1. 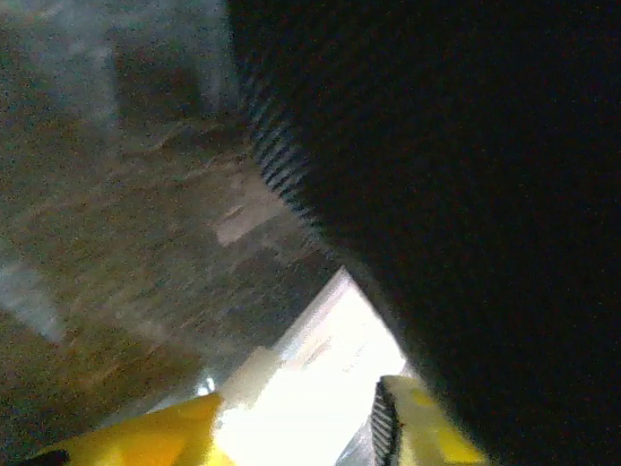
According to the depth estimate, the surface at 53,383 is 62 millimeters from the camera.
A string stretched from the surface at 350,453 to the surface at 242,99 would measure 193 millimeters.
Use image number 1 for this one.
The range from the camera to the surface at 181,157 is 61 millimeters.
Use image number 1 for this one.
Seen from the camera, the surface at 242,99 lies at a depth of 62 millimeters.
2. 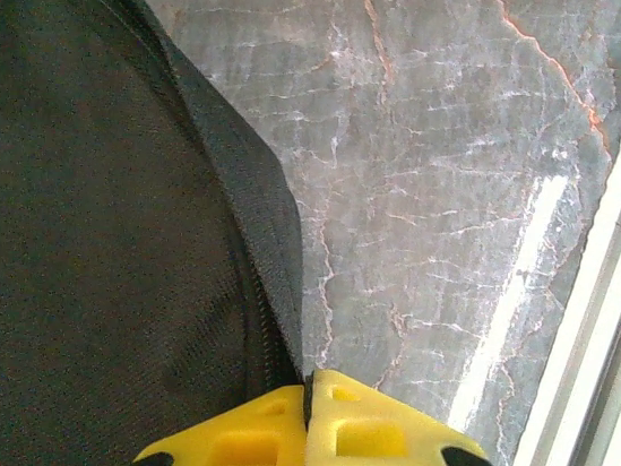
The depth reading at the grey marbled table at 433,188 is 207 millimeters.
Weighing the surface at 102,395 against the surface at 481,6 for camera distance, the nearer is the surface at 102,395.
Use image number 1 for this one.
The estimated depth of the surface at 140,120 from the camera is 53 millimeters.
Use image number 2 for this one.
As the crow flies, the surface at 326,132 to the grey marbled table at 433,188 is 57 millimeters.
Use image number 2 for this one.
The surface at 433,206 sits 207 millimeters from the camera.
